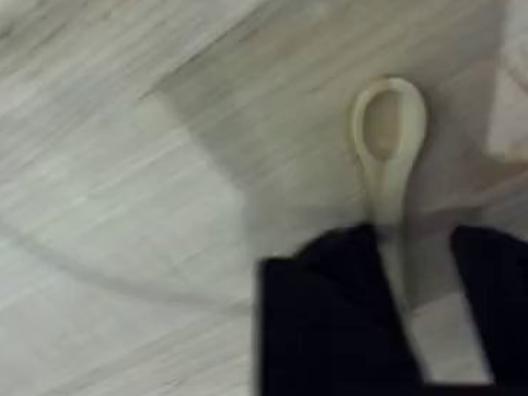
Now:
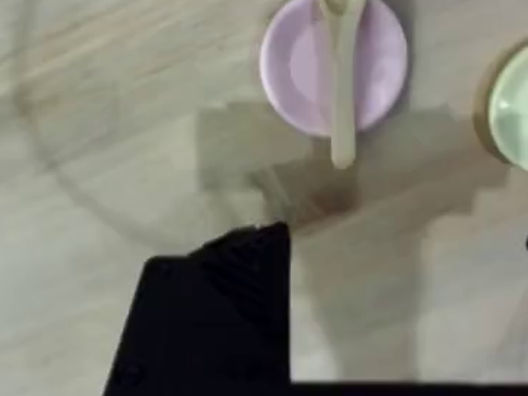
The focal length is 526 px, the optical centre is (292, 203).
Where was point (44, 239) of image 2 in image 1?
[161, 208]
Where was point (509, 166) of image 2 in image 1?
out of view
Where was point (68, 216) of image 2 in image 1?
[196, 167]
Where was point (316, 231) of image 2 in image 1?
out of view
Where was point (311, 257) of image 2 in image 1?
out of view
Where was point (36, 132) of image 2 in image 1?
[129, 26]
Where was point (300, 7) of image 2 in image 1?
out of view
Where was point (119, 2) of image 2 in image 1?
out of view
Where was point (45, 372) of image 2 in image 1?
[182, 394]
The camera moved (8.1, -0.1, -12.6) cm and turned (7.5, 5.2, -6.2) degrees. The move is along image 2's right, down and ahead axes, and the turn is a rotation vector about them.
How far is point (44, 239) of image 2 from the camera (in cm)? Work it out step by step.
In image 1: (161, 208)
Lens distortion: small
With the camera's turn undone = (161, 208) rotated by (-7.5, -5.2, 6.2) degrees = (104, 261)
Parallax in x = 104 - 44 = 60 px
Pixels from centre = 104 - 292 = -188 px
Depth = (focal length * move right - pixels from centre * move ahead) / parallax = (526 * 8.1 - (-188) * (-12.6)) / 60 = (4260.6 - 2368.8) / 60 = 1891.8 / 60 = 31.5 cm
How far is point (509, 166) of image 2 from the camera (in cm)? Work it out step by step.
In image 1: out of view, so can't triangulate
Estimated depth: about 31.9 cm
